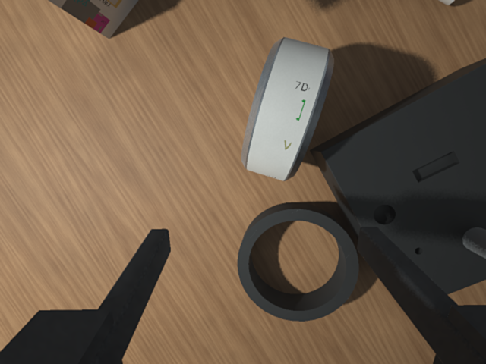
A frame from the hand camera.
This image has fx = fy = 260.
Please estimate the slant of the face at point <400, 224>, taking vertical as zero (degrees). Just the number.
90

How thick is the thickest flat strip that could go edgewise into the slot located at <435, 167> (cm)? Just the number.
0.8

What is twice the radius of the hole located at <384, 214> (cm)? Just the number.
1.3

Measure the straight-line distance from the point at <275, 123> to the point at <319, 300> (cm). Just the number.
15.9

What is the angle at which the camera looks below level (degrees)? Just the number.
79

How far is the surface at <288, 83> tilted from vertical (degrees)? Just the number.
79

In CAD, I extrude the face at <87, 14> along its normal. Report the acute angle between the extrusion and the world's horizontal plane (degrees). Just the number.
0

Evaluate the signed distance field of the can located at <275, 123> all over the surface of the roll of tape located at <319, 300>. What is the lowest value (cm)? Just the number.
2.7

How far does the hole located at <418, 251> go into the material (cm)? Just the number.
0.4

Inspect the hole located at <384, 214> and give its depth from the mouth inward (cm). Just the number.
0.8

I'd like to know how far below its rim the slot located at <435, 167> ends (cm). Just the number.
0.4

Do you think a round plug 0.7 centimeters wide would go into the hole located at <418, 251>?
no

